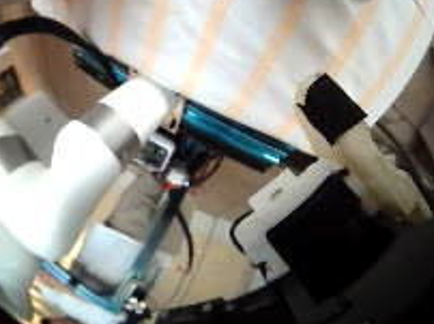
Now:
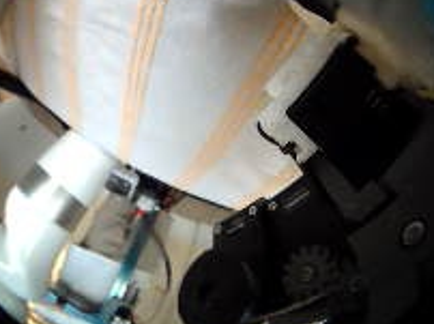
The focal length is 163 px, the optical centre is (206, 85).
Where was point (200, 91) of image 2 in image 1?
[260, 13]
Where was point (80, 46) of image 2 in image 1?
out of view
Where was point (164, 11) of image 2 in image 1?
out of view
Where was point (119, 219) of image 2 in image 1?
[145, 200]
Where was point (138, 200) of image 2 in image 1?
[169, 174]
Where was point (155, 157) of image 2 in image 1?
[218, 79]
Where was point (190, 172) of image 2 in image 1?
[244, 90]
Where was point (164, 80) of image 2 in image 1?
[237, 8]
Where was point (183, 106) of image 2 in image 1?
[248, 25]
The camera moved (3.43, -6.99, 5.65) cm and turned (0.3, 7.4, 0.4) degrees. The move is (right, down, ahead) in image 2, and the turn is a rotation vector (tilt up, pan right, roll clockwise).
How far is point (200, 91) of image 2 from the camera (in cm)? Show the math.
Match in image 1: (260, 13)
Lens distortion: too large to triangulate
Estimated depth ≈ 8.9 cm
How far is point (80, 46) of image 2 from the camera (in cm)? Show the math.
Match in image 1: out of view, so can't triangulate
Estimated depth ≈ 9.5 cm
